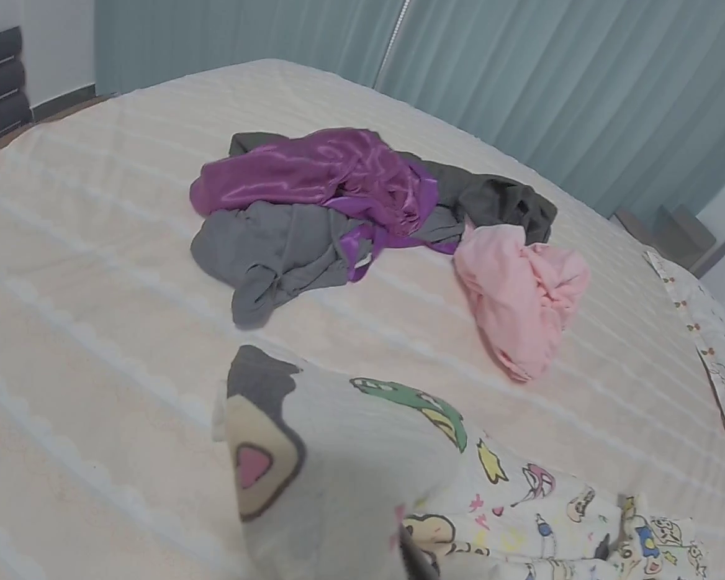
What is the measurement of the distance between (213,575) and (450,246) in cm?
44.5

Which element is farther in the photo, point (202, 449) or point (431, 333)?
point (431, 333)

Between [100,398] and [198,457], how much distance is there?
0.283ft

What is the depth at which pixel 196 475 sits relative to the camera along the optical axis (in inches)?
6.72

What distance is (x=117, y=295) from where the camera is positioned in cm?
24.1

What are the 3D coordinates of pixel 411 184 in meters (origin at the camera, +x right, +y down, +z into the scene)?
(0.063, -0.139, 0.419)

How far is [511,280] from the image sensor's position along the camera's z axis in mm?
317

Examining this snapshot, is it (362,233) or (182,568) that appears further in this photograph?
(362,233)

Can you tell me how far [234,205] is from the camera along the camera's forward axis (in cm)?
31.1

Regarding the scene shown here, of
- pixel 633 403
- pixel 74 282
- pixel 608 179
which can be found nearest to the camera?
pixel 74 282

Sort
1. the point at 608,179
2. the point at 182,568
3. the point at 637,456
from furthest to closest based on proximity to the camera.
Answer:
1. the point at 608,179
2. the point at 637,456
3. the point at 182,568

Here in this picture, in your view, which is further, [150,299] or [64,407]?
[150,299]

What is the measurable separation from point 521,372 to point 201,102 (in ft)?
2.438

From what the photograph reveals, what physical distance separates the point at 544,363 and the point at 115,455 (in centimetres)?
38.1

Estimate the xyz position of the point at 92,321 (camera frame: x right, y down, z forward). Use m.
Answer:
(-0.224, 0.017, 0.217)

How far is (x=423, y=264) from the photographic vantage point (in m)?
0.413

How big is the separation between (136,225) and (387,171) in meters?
0.292

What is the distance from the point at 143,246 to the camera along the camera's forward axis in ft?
0.941

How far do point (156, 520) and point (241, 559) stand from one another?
59 mm

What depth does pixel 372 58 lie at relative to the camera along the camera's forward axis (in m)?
1.229

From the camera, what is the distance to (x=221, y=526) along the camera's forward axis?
0.504 ft

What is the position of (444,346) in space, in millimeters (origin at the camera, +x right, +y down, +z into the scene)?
(84, 57, 321)

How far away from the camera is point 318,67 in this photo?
1.290 metres
